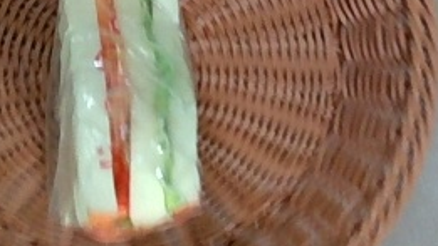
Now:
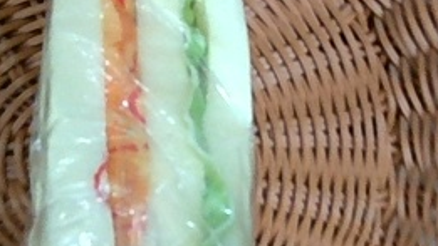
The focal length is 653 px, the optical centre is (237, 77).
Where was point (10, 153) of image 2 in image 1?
hidden
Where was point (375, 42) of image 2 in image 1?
out of view
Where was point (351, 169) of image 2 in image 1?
[307, 65]
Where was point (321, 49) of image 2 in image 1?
out of view
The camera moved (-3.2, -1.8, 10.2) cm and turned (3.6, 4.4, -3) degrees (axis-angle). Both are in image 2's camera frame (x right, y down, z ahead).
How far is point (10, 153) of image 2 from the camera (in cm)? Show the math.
Same point in image 1: hidden, so can't triangulate
Depth: about 22.5 cm
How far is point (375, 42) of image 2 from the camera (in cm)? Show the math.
Same point in image 1: out of view, so can't triangulate
Depth: about 23.7 cm
